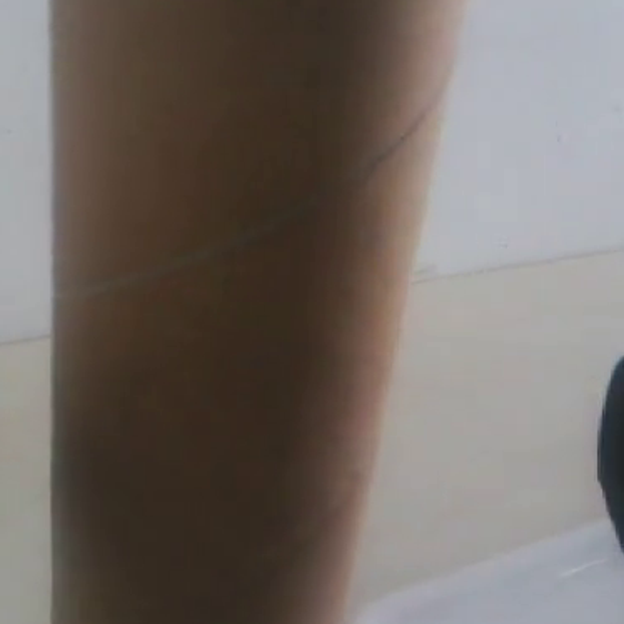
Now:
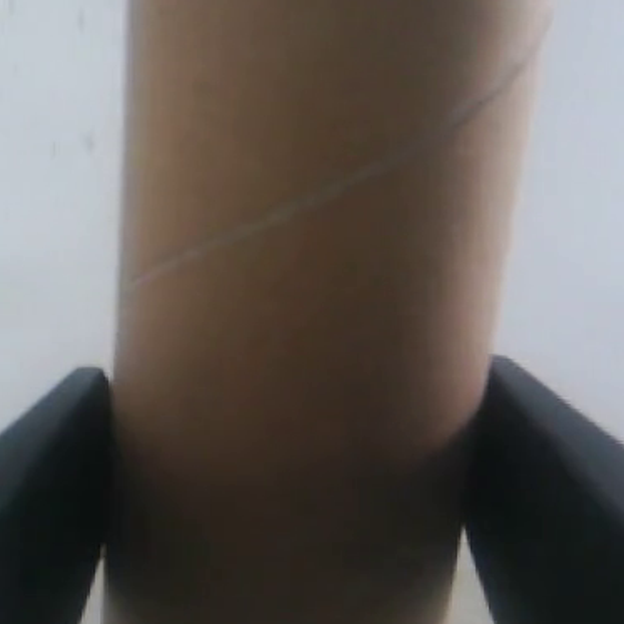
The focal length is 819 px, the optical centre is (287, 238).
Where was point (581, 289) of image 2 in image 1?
out of view
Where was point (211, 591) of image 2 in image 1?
on the gripper
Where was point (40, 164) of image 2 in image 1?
out of view
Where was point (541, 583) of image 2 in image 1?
on the gripper
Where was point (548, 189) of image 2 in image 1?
out of view
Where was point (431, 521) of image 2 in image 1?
on the gripper
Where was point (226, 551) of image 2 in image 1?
on the gripper
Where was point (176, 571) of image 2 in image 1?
on the gripper
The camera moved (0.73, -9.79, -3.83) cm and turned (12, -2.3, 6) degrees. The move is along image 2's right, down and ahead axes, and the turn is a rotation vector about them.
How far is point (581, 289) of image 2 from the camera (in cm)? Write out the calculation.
Match in image 1: out of view, so can't triangulate
Estimated depth ≈ 52.1 cm
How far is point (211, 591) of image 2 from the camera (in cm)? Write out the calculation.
Match in image 1: it moves with the camera, so can't triangulate
Estimated depth ≈ 6.0 cm
